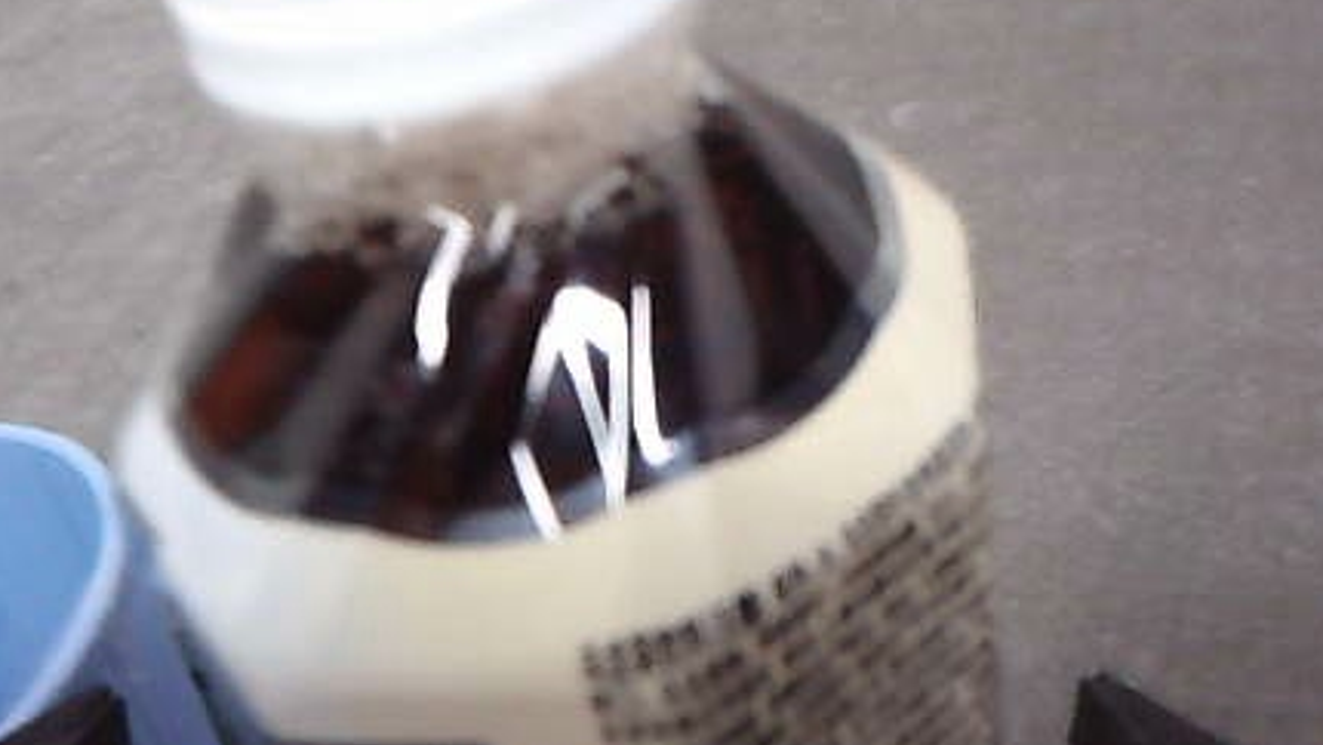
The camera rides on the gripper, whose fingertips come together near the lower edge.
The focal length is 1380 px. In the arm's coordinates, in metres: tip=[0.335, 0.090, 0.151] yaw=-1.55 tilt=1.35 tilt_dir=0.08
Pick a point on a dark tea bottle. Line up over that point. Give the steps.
Dark tea bottle: pixel (576, 552)
Where the gripper would land: (610, 725)
Error right in the picture ≈ 0.008 m (measured parallel to the ground, though from here the point appears left of the landing spot)
Error up in the picture ≈ -0.023 m (measured parallel to the ground, though from here the point appears above the landing spot)
Picture right, in the arm's axes = (cos(yaw), sin(yaw)) = (cos(-1.55), sin(-1.55)) = (0.021, -1.000)
Picture up, in the arm's axes = (-sin(yaw), cos(yaw)) = (1.000, 0.021)
Move = error right · picture right + error up · picture up = 0.008 · (0.021, -1.000) + (-0.023) · (1.000, 0.021) = (-0.023, -0.008) m
New position = tip + move = (0.335, 0.090) + (-0.023, -0.008) = (0.312, 0.082) m
Length of the move = √((-0.023)² + (-0.008)²) = 0.024 m
Lined up before the move (within 0.02 m)? 0.024 ≥ 0.02, so no
